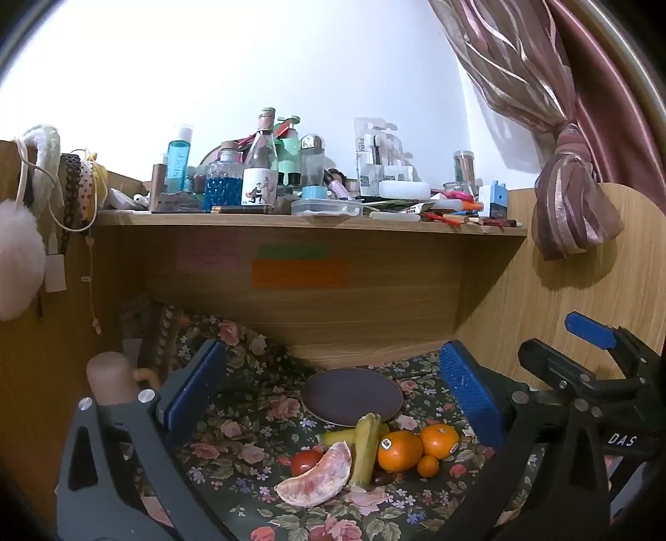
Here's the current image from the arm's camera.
- From this vantage point, how far off is point x=365, y=305?
Options: 124.0 cm | 265.9 cm | 570.5 cm | 57.8 cm
- 57.8 cm
- From this vantage point, how far off is point x=327, y=304?
Options: 113.5 cm | 27.6 cm | 56.0 cm
- 56.0 cm
- From this vantage point, how far off is point x=195, y=235?
Options: 29.8 cm | 77.4 cm | 48.0 cm | 124.6 cm
- 48.0 cm
- From this vantage point, how far off is point x=493, y=221?
Options: 65.5 cm | 110.9 cm | 38.7 cm
- 38.7 cm
- From this vantage point, how far off is point x=241, y=440?
Options: 48.4 cm | 75.5 cm | 31.0 cm | 19.9 cm
- 31.0 cm
- From this vantage point, how far off is point x=132, y=155?
Options: 42.2 cm | 27.2 cm | 17.6 cm
- 42.2 cm
- depth of point x=458, y=199
Options: 40.9 cm | 57.6 cm | 29.0 cm
- 40.9 cm
